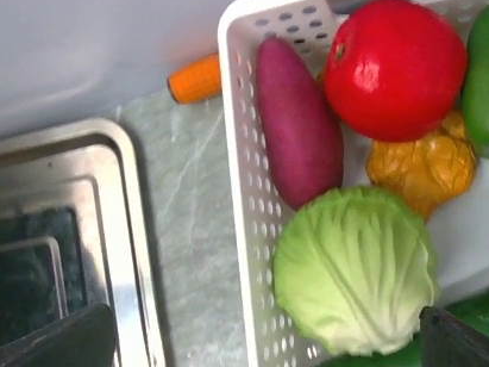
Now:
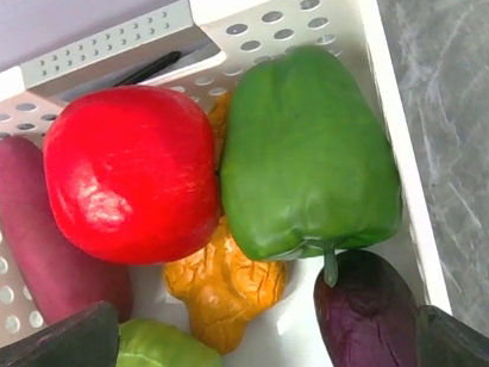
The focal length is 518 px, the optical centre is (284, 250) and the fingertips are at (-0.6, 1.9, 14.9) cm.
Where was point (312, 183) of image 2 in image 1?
out of view
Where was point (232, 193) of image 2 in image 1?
[480, 88]
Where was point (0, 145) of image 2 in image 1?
[267, 43]
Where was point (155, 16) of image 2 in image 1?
out of view
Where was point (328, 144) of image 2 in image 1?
out of view
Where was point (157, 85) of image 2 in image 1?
[423, 4]
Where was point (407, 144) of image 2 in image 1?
out of view
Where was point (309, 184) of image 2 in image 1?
out of view
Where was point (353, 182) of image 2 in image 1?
out of view
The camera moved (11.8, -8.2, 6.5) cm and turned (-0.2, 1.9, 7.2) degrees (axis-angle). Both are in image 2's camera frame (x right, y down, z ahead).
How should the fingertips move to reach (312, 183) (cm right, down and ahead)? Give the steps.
Match in image 1: out of view, so can't triangulate
Depth ≈ 19.3 cm
Right of the camera = (x − centre x) × depth ÷ focal length = (312 − 284) × 19.3 ÷ 518 = 1.0 cm
Down from the camera = (y − centre y) × depth ÷ focal length = (183 − 250) × 19.3 ÷ 518 = -2.5 cm
From the fingertips = (right, down, depth) − fingertips = (1.0, -2.5, 19.3) − (-0.6, 1.9, 14.9) = (1.6, -4.4, 4.4) cm
Would closing now pinch that exact spot? no
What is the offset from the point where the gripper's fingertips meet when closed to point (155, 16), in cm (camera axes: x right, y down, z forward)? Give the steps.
Match in image 1: out of view, so can't triangulate
Depth ≈ 19.7 cm
Right of the camera = (x − centre x) × depth ÷ focal length = (155 − 284) × 19.7 ÷ 518 = -4.9 cm
Down from the camera = (y − centre y) × depth ÷ focal length = (16 − 250) × 19.7 ÷ 518 = -8.9 cm
From the fingertips = (right, down, depth) − fingertips = (-4.9, -8.9, 19.7) − (-0.6, 1.9, 14.9) = (-4.3, -10.8, 4.8) cm
Would closing now pinch that exact spot? no
